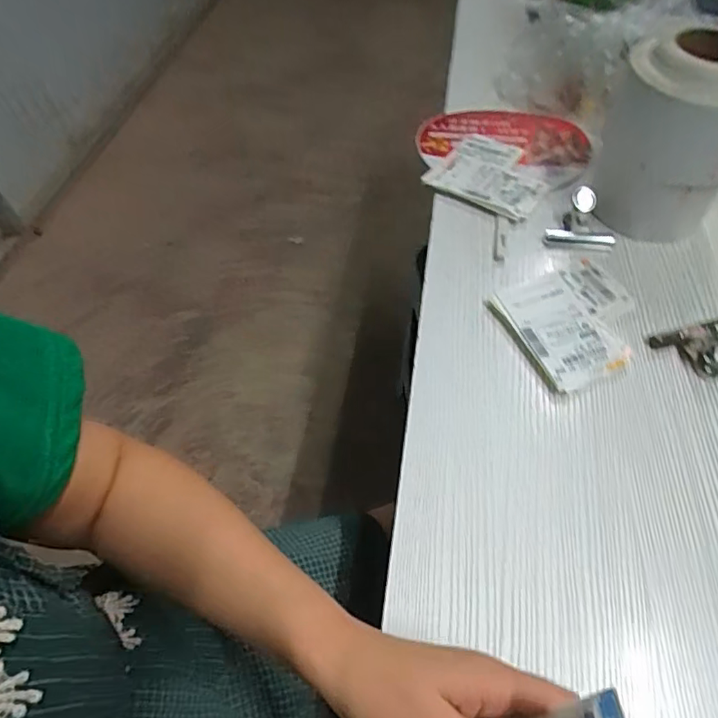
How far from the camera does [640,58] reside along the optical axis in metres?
0.522

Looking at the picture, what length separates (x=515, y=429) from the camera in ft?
1.452

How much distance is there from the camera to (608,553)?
363mm

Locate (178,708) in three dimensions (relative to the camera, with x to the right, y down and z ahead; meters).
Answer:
(-0.124, 0.246, 0.365)

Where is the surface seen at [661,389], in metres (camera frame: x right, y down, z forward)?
(0.279, 0.028, 0.445)

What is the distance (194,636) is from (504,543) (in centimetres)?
25.2

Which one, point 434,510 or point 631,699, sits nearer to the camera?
point 631,699

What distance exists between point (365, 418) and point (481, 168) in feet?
2.194

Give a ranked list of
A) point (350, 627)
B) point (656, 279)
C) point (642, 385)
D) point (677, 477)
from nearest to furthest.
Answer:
point (350, 627) → point (677, 477) → point (642, 385) → point (656, 279)

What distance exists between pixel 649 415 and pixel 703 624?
0.174m

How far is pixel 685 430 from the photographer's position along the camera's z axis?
0.420 m

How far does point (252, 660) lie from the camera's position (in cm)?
42.9

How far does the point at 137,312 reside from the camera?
5.106 feet

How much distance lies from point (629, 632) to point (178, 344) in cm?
135.6

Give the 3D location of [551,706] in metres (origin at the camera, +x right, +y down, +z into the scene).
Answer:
(0.088, 0.160, 0.215)

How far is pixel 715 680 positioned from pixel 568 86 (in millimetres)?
751

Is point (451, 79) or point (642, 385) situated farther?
point (451, 79)

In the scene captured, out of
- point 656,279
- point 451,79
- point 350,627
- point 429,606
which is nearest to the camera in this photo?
point 350,627

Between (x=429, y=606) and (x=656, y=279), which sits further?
(x=656, y=279)

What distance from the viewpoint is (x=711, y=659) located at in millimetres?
310

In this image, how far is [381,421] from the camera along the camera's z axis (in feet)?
3.857

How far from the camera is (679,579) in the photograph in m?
0.344

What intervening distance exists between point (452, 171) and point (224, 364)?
0.928 meters
